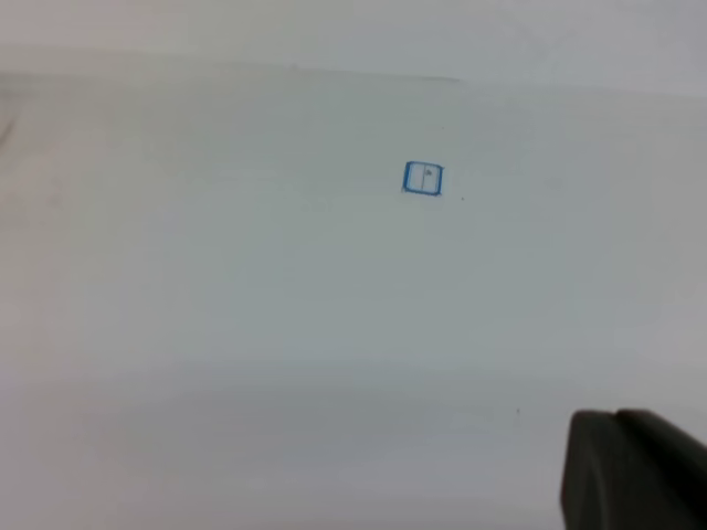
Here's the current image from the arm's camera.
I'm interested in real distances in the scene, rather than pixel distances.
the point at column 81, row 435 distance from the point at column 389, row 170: 10.1 inches
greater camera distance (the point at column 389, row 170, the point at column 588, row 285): The point at column 389, row 170
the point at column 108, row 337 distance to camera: 12.2 inches
